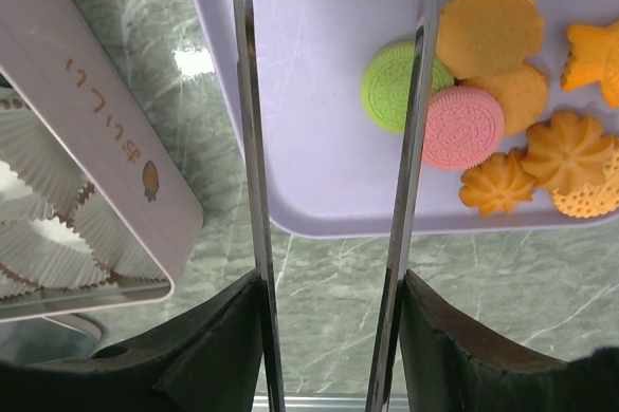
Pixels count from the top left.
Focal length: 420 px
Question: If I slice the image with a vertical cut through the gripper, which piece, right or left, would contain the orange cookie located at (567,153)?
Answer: right

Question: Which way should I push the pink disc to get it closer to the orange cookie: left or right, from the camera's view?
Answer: right

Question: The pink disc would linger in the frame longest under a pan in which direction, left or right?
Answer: right

